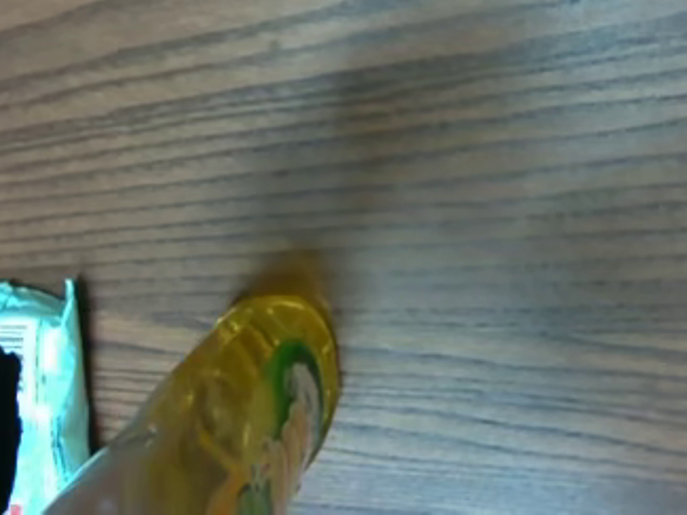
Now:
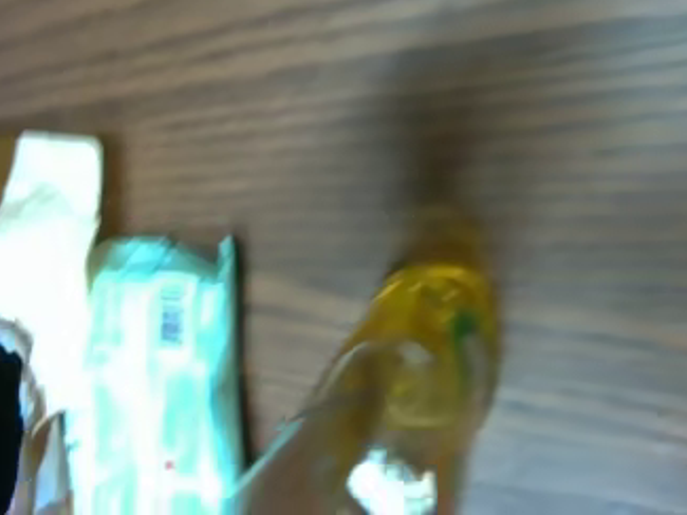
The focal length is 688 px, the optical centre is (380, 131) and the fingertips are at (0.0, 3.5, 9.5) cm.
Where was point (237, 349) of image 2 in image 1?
[85, 386]
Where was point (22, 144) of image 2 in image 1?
out of view
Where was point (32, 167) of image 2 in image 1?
out of view
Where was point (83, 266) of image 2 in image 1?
out of view
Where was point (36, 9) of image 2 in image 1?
out of view
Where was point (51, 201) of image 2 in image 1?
out of view
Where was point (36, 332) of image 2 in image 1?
out of view
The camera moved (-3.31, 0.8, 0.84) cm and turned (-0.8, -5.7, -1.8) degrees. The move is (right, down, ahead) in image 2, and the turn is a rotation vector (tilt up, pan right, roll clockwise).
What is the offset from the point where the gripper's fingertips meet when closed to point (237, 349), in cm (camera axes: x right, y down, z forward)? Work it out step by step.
Same point in image 1: (85, 386)
Lens distortion: small
Corrected for the turn = (85, 386) rotated by (0.8, 5.7, 1.8) degrees = (157, 358)
Shift in x = 157 − 237 = -80 px
Pixels from centre = 157 − 380 = -223 px
Depth = (focal length × move right − pixels from centre × move ahead) / shift = (688 × (-3.31) − (-223) × 0.84) / (-80) = (-2277.28 − (-187.32)) / (-80) = -2089.96 / (-80) = 26.1 cm
Right of the camera = (x − centre x) × depth / focal length = (237 − 380) × 26.1 / 688 = -5.4 cm
Down from the camera = (y − centre y) × depth / focal length = (349 − 131) × 26.1 / 688 = 8.3 cm
Offset = (right, down, depth) − fingertips = (-5.4, 8.3, 26.1) − (0.0, 3.5, 9.5) = (-5.4, 4.8, 16.6) cm
Between the fingers? no
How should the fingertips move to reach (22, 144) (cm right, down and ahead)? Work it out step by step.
Same point in image 1: out of view, so can't triangulate
Depth by eye ≈ 26.7 cm
Right of the camera = (x − centre x) × depth / focal length = (22 − 380) × 26.7 / 688 = -13.9 cm
Down from the camera = (y − centre y) × depth / focal length = (144 − 131) × 26.7 / 688 = 0.5 cm
Offset = (right, down, depth) − fingertips = (-13.9, 0.5, 26.7) − (0.0, 3.5, 9.5) = (-13.9, -3.0, 17.2) cm
Between the fingers? no
